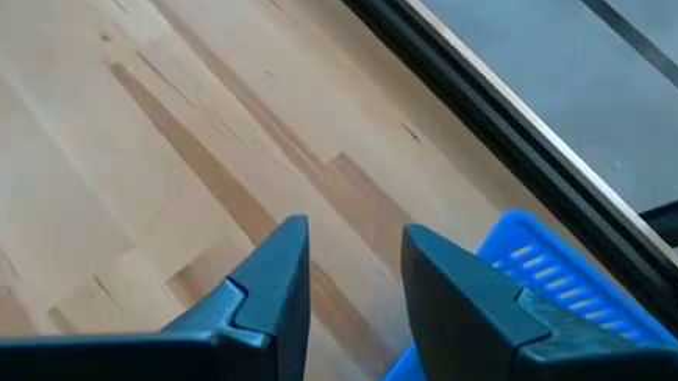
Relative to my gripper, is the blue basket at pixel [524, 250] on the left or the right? Right
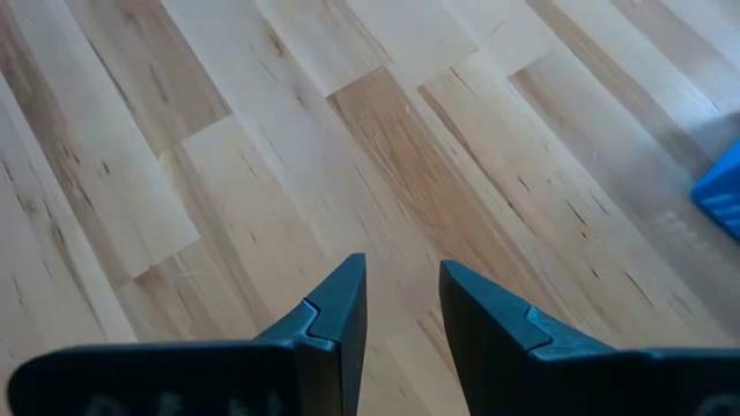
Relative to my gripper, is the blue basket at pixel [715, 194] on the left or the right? Right
